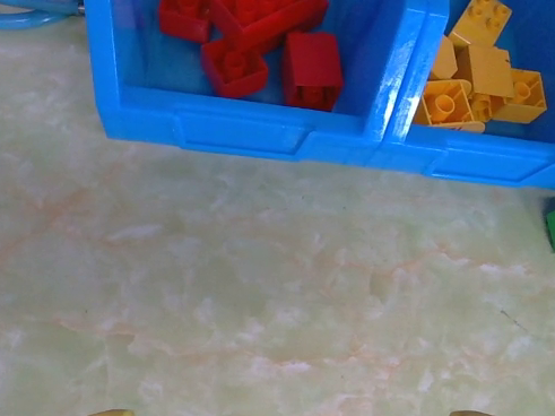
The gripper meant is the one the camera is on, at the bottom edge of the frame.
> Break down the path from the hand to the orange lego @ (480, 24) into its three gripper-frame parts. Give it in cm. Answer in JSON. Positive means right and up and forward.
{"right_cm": 13.9, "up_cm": 7.0, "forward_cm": 31.2}
